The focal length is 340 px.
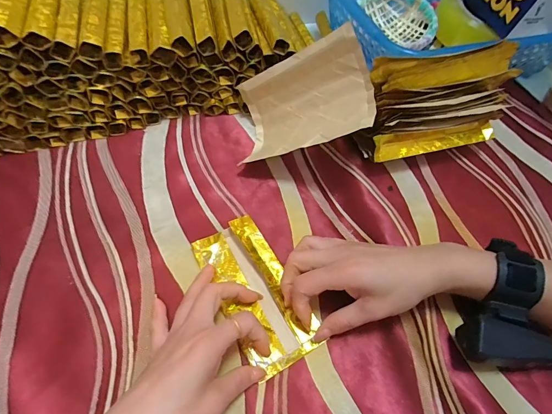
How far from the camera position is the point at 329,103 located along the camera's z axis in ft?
1.211

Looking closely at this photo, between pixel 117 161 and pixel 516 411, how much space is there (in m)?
0.448

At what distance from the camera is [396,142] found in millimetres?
352

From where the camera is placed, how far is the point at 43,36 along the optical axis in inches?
13.22

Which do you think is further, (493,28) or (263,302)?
(493,28)

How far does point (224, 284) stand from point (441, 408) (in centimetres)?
20.3

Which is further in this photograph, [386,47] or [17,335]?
[386,47]

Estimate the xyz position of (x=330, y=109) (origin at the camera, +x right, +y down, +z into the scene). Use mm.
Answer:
(62, -105, 366)

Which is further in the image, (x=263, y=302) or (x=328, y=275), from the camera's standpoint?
(x=263, y=302)

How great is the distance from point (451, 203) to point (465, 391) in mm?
185

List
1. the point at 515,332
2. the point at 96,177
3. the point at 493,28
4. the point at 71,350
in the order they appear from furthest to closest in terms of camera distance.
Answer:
the point at 493,28 > the point at 96,177 > the point at 71,350 > the point at 515,332

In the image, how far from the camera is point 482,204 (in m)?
0.344

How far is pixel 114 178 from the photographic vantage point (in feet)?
1.275

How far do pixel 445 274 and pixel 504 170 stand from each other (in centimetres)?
20.5

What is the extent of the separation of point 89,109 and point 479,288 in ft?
1.382

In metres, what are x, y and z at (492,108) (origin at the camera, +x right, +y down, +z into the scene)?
(0.246, -0.112, 0.358)

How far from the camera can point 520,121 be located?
0.418 m

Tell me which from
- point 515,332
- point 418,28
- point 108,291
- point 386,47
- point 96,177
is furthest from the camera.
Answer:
point 418,28

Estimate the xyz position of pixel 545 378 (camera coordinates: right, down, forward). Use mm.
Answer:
(222, 141, 244)

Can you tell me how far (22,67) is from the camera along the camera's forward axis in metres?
0.351

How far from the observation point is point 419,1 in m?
0.481

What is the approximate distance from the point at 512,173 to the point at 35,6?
1.697 feet

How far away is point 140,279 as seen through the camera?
12.67 inches
